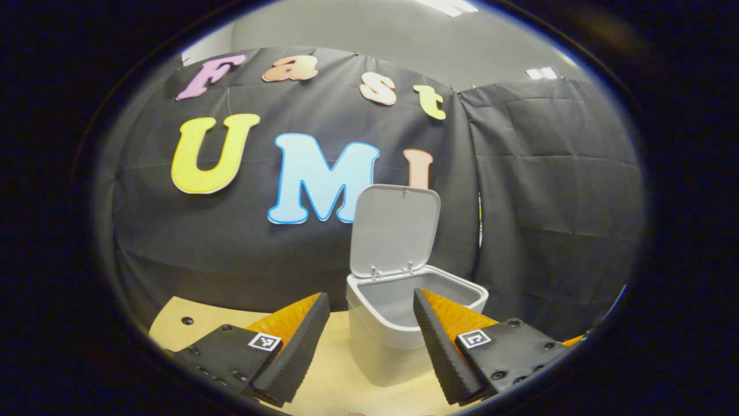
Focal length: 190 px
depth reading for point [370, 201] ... 36.0 centimeters
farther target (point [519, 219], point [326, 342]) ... point [519, 219]
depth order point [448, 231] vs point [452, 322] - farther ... point [448, 231]
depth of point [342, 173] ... 65.6 centimeters
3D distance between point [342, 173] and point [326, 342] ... 65.3 centimeters
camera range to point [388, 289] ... 37.8 centimeters
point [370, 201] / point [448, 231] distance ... 70.2 centimeters
